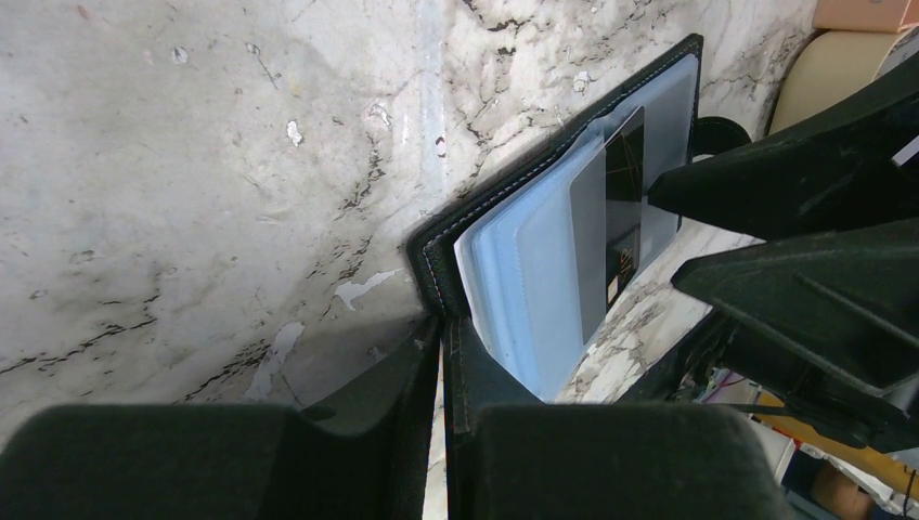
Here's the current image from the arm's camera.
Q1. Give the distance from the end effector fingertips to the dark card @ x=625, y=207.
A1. 9.1 centimetres

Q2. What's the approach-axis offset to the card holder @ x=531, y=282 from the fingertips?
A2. 1.3 centimetres

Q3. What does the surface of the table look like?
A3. It has a pale marble-like look with dark, irregular veins and some worn patches.

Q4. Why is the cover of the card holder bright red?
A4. It isn't red; it's black.

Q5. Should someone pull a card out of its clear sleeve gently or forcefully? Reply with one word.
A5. Gently

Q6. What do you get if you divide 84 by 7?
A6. You get 12.

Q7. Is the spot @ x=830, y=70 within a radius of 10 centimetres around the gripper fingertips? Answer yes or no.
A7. No

